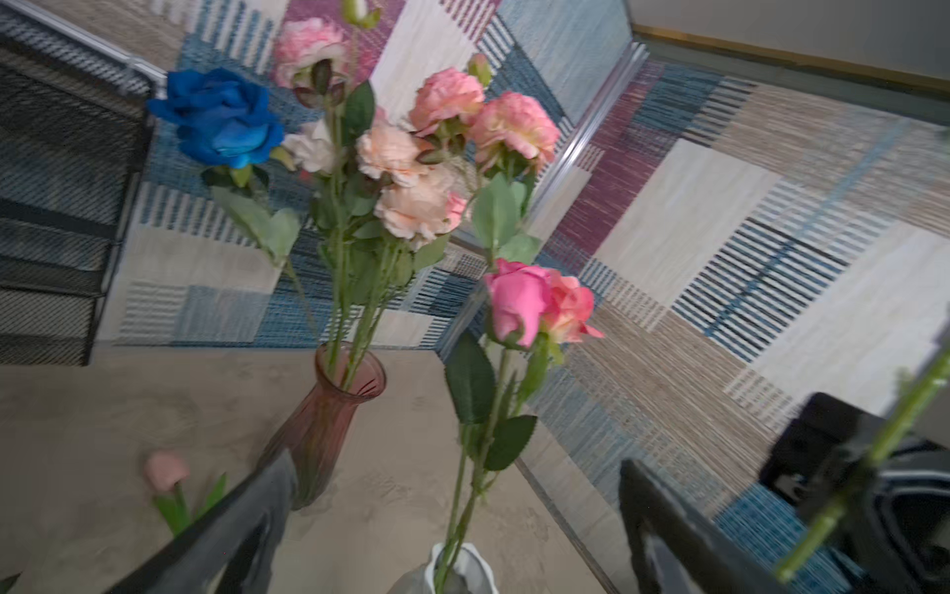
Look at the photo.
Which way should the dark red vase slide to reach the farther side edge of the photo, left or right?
right
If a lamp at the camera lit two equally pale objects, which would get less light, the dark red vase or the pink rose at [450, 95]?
the dark red vase
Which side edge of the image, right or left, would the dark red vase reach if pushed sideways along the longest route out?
right
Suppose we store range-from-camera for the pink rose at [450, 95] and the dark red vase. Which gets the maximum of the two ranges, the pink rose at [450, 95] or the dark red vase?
the dark red vase
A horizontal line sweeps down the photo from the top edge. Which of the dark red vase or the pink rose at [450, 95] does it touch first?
the pink rose
